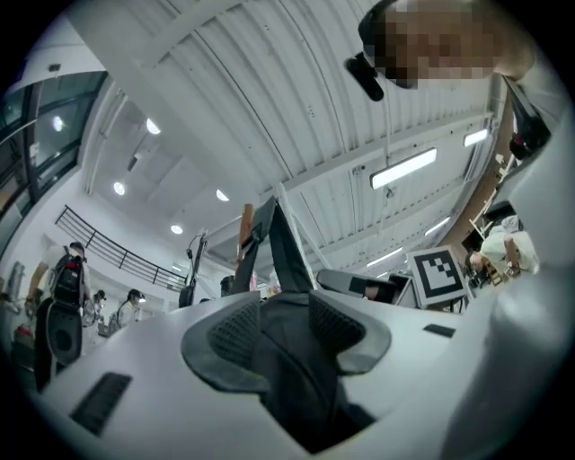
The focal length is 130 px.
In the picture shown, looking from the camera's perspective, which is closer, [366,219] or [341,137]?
[341,137]

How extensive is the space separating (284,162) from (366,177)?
1.17m

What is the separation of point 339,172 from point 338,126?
19.38 inches

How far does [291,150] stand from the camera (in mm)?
1299

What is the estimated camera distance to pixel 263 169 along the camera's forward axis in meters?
1.41

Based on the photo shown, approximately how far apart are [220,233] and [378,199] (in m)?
2.38

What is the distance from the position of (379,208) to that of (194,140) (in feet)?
9.20

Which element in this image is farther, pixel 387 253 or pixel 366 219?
pixel 387 253

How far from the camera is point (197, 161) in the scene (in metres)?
1.03

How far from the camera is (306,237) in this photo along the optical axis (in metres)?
0.80

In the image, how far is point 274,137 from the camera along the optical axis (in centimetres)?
117.5

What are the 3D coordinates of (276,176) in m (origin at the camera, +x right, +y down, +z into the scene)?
(-0.125, -0.612, 1.503)

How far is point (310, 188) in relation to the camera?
1702 mm

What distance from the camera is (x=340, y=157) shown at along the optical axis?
1.37 metres

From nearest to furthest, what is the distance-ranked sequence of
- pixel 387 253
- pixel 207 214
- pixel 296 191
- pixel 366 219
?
pixel 296 191 → pixel 207 214 → pixel 366 219 → pixel 387 253

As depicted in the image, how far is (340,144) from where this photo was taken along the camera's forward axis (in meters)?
1.31

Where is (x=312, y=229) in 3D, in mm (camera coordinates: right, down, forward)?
(440, 4, 2343)

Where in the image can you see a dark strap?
[286, 260]
